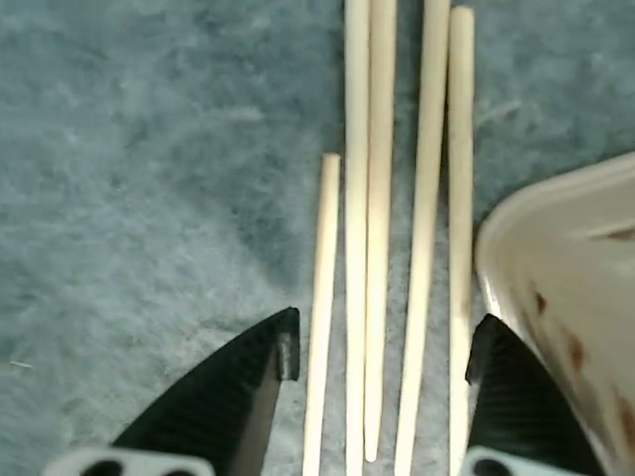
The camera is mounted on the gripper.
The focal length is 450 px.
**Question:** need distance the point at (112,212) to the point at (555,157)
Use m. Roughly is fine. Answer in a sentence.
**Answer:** The point at (112,212) and the point at (555,157) sit about 0.12 m from each other.

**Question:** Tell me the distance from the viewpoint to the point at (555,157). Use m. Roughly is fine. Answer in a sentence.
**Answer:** The point at (555,157) appears at a camera distance of 0.12 m.

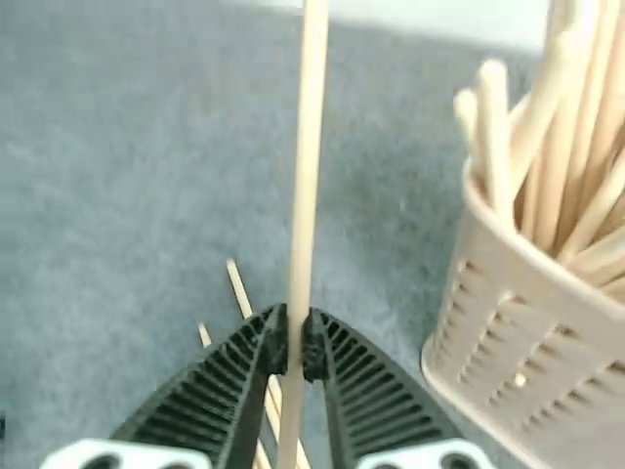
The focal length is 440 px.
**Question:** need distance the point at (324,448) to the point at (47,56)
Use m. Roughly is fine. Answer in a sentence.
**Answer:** The point at (324,448) and the point at (47,56) sit about 0.46 m from each other.

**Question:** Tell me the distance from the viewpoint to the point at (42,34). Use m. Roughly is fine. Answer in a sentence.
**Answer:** The point at (42,34) appears at a camera distance of 0.47 m.

